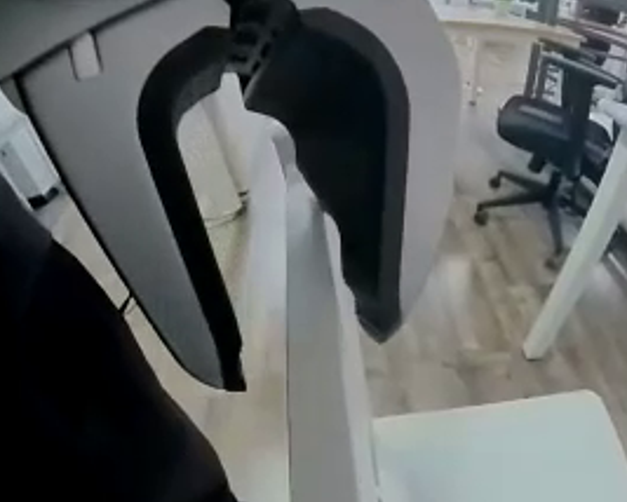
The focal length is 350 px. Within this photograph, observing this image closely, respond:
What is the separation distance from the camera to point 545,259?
1298mm

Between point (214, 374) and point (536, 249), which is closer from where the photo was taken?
point (214, 374)

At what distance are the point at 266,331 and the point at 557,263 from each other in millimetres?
1159

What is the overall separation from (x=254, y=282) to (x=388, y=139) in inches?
50.57

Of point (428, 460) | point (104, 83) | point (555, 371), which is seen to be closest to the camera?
point (104, 83)

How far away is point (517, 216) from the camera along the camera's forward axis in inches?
59.62

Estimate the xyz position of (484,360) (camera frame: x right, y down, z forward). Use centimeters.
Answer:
(53.0, 31.0, 98.3)

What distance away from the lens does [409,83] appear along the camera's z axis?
4.40 inches

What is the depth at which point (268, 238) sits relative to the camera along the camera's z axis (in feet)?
5.123

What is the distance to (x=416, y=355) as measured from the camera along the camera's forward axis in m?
1.027

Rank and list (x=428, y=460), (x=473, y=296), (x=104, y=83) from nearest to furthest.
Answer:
(x=104, y=83) → (x=428, y=460) → (x=473, y=296)

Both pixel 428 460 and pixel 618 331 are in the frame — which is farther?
pixel 618 331

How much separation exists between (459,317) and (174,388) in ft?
3.195

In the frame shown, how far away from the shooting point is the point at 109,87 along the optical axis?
0.296ft

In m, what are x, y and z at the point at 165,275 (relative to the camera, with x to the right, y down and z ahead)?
(-0.043, 0.006, 0.100)

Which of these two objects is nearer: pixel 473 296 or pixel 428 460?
pixel 428 460

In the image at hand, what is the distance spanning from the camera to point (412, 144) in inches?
4.50

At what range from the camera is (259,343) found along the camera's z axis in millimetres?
1137

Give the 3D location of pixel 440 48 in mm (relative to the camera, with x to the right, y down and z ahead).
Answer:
(39, -68, 113)

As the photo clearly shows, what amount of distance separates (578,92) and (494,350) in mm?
862

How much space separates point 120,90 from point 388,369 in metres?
1.030

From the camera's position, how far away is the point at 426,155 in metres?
0.116
